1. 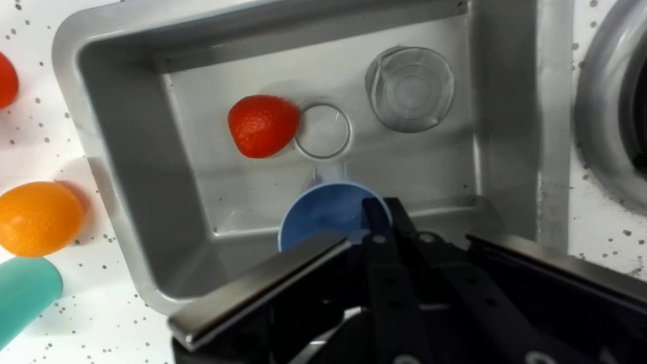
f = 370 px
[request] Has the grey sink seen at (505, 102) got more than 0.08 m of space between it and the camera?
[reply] Yep.
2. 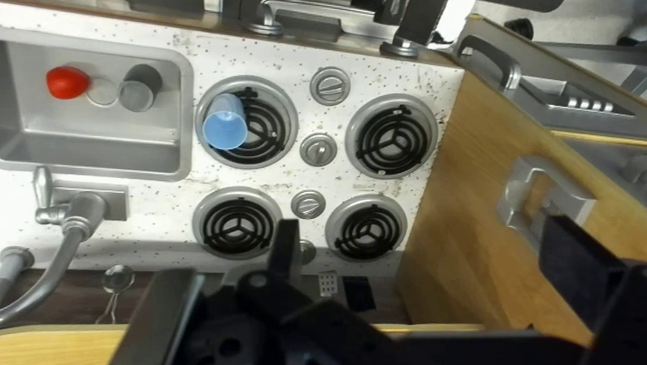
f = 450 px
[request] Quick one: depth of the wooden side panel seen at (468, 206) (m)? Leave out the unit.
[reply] 0.548
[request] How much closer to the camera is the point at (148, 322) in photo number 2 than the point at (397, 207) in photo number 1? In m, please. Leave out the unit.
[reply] 0.063
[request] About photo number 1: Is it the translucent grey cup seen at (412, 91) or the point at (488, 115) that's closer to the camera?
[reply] translucent grey cup seen at (412, 91)
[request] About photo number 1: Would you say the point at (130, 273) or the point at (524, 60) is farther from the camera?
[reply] point at (130, 273)
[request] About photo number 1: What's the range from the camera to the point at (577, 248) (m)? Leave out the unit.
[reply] 0.190
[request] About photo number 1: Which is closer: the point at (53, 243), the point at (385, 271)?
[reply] point at (385, 271)
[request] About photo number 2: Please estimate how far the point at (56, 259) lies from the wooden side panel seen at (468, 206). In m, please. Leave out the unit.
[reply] 0.484
